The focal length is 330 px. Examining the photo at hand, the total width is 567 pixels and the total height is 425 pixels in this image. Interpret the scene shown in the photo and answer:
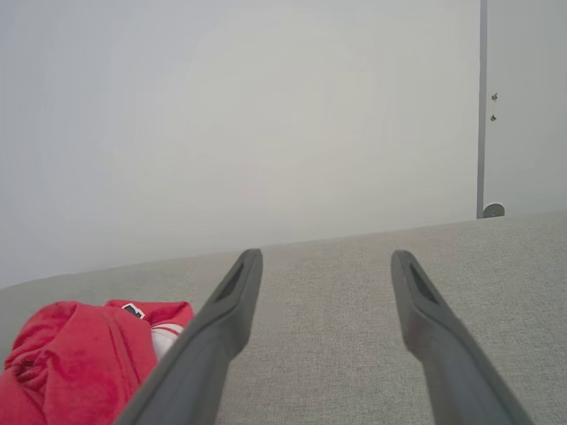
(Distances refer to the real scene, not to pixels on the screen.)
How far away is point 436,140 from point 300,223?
29.9 cm

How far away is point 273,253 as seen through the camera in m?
0.46

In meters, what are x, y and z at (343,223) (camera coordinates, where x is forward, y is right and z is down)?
(0.645, 0.120, 0.024)

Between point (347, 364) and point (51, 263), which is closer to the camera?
point (347, 364)

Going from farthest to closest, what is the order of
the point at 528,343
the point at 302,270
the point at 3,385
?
the point at 302,270 → the point at 528,343 → the point at 3,385

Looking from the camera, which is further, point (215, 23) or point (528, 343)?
point (215, 23)

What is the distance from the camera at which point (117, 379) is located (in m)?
0.20

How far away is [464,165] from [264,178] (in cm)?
36.8

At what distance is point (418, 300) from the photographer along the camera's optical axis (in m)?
0.08

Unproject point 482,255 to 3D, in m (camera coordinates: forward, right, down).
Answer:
(0.340, 0.220, 0.048)

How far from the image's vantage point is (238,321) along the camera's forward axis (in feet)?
0.29

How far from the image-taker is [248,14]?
505 mm

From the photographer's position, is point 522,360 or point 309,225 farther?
point 309,225

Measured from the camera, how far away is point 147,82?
0.58 m

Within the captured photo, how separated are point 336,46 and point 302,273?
0.36m

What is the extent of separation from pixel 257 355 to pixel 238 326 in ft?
0.75

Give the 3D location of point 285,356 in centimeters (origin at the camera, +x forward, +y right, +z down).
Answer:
(28.5, 0.3, 12.4)

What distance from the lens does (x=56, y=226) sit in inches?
30.20

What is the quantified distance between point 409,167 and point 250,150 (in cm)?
29.3

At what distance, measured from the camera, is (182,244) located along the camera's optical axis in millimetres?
730

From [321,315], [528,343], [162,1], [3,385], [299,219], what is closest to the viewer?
[3,385]

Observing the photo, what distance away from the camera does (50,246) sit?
2.614 ft

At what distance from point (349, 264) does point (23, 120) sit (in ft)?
2.20
